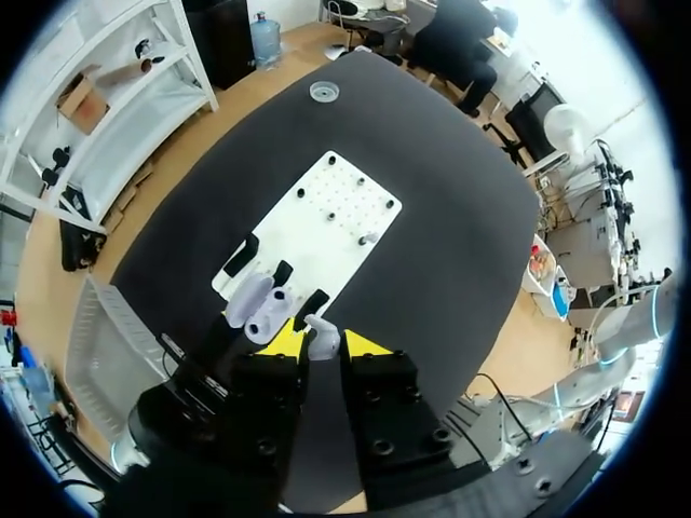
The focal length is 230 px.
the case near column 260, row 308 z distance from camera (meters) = 0.164
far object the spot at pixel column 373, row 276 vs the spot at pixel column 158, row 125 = spot at pixel column 158, row 125
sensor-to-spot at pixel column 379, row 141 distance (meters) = 0.391
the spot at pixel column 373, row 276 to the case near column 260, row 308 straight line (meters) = 0.216
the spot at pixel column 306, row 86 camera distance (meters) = 0.400
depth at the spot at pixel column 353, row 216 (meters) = 0.354
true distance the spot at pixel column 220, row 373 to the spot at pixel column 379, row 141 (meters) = 0.493
